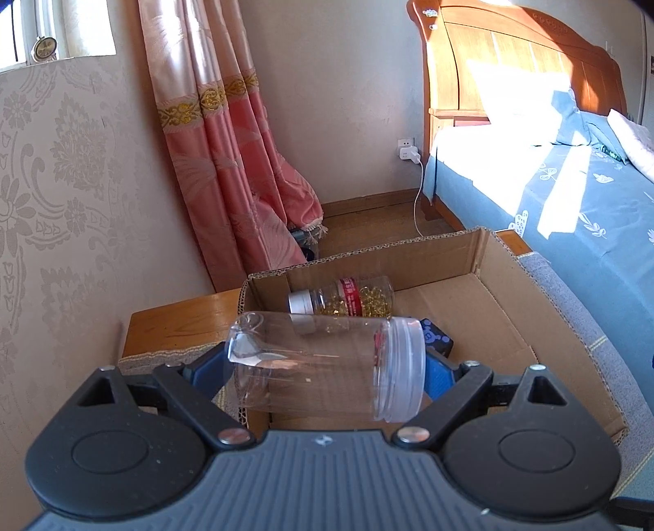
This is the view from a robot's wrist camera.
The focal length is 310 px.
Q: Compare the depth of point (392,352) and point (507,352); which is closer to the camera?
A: point (392,352)
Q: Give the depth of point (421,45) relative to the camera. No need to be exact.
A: around 99 centimeters
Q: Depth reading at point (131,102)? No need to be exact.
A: around 44 centimeters
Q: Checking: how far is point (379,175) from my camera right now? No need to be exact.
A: around 139 centimeters
